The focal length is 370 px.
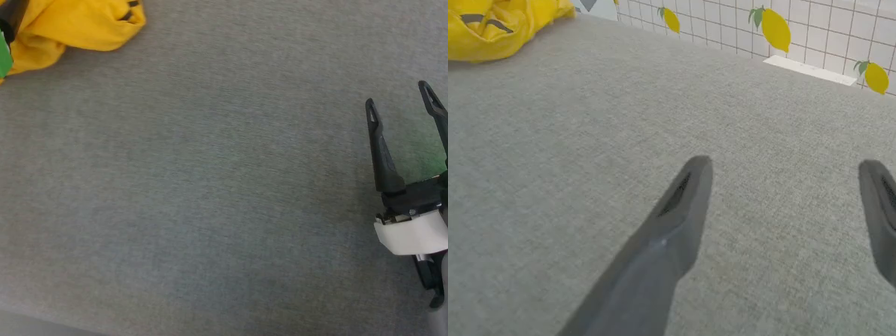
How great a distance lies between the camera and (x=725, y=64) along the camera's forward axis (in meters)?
0.296

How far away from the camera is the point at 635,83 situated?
0.273m

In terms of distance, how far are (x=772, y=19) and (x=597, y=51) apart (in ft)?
1.941

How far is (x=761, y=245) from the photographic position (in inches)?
5.71

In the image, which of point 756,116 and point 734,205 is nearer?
point 734,205

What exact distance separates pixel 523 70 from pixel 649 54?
0.093 metres

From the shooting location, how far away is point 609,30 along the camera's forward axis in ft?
1.232

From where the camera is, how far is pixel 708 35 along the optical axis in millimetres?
958

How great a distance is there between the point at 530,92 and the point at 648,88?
2.97 inches

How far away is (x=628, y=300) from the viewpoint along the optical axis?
72 mm

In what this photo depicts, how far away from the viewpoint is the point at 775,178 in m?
0.175

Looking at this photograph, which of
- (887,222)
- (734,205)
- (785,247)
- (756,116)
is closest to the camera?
(887,222)

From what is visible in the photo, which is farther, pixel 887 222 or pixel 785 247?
pixel 785 247

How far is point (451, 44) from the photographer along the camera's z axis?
0.284m

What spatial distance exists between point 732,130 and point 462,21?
0.202 m

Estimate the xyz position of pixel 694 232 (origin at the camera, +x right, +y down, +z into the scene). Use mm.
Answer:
(5, 15, 92)

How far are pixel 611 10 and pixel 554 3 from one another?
862 millimetres

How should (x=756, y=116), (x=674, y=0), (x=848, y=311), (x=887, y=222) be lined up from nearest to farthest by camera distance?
(x=887, y=222)
(x=848, y=311)
(x=756, y=116)
(x=674, y=0)

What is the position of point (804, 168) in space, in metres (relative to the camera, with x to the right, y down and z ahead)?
(0.065, 0.001, 0.179)

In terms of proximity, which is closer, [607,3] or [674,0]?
[674,0]

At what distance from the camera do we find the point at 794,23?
756mm

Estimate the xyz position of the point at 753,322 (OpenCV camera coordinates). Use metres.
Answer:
(0.026, 0.050, 0.122)

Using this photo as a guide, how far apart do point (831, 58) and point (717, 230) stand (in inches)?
28.04
